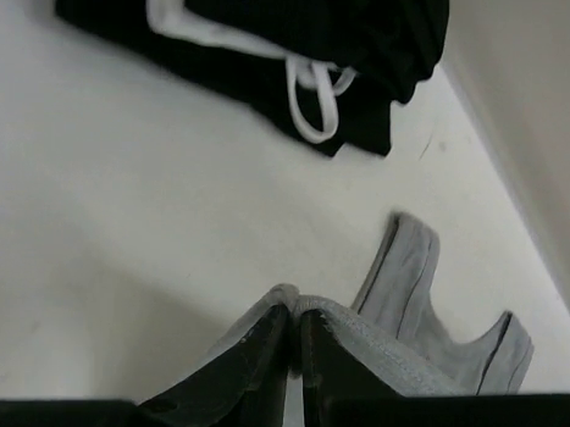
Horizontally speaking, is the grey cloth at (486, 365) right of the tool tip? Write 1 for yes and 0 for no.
1
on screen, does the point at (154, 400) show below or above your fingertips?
Below.
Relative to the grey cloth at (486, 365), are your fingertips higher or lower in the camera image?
Higher.
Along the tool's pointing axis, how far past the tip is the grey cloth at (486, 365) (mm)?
111 mm.
